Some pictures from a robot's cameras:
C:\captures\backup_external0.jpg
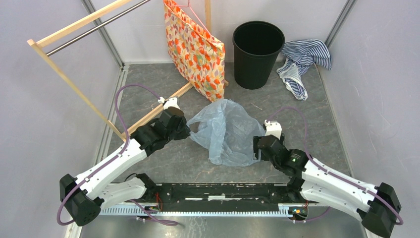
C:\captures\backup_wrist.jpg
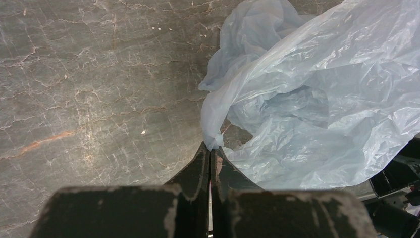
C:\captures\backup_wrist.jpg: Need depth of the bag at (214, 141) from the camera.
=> I'd say 12.9 cm.
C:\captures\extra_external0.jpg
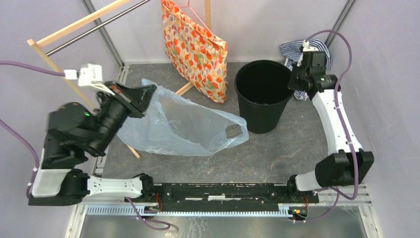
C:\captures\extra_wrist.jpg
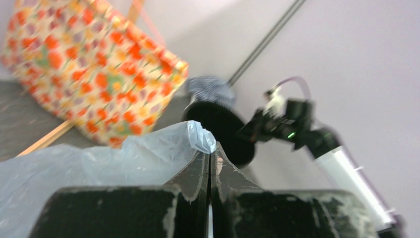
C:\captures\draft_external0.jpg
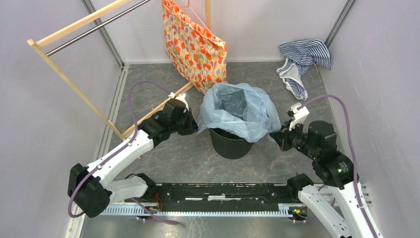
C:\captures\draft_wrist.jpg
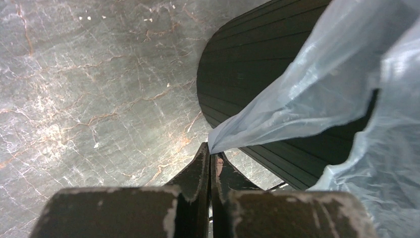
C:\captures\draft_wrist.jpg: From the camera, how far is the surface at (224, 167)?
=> 9.7 cm.
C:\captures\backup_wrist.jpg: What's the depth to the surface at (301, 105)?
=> I'd say 18.8 cm.
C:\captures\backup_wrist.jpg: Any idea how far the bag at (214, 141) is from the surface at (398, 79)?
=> About 16.7 cm apart.
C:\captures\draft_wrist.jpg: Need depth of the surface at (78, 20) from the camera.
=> Depth: 21.2 cm.
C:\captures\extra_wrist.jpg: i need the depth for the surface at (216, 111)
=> About 74.0 cm from the camera.
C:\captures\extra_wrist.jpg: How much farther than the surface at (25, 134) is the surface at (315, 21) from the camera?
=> The surface at (315, 21) sits 26.0 cm further back.
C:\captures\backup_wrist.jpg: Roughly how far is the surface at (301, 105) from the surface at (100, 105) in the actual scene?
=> roughly 22.2 cm
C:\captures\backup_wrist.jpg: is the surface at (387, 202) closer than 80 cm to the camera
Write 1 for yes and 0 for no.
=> 1
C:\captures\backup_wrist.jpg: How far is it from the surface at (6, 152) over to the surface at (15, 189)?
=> My estimate is 4.2 cm.
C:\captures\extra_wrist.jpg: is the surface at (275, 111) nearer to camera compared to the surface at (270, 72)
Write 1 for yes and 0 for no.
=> 1
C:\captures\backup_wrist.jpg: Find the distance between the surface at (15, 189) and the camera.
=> About 24.2 cm from the camera.
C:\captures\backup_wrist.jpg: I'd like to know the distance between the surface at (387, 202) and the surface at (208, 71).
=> Straight line: 46.8 cm.
